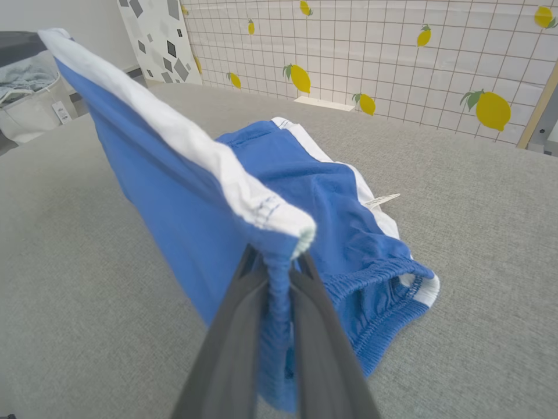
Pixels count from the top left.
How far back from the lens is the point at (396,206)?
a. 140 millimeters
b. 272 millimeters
b. 272 millimeters
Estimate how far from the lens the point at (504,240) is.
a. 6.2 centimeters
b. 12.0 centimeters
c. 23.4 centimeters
c. 23.4 centimeters
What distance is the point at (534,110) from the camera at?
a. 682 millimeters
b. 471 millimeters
a. 682 millimeters
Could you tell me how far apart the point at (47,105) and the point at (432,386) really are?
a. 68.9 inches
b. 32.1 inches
a. 68.9 inches
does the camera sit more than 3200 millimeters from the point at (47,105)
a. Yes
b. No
b. No
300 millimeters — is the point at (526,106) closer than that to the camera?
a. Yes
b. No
b. No
